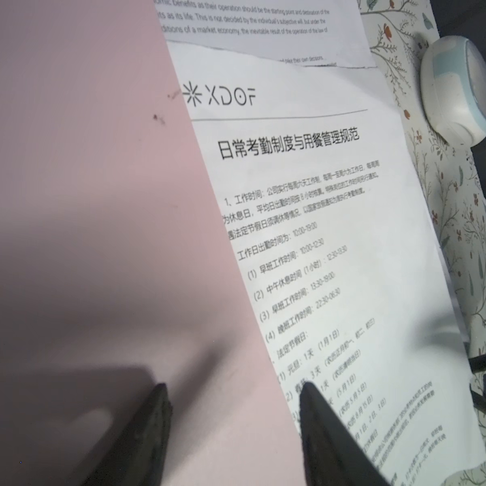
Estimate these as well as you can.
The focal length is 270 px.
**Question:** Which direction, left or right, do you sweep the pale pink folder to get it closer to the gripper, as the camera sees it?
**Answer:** Right

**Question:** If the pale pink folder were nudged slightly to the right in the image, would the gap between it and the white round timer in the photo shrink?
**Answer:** Yes

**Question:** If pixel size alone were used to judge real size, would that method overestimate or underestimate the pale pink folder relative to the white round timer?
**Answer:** Overestimate

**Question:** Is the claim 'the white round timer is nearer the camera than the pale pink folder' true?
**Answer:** No

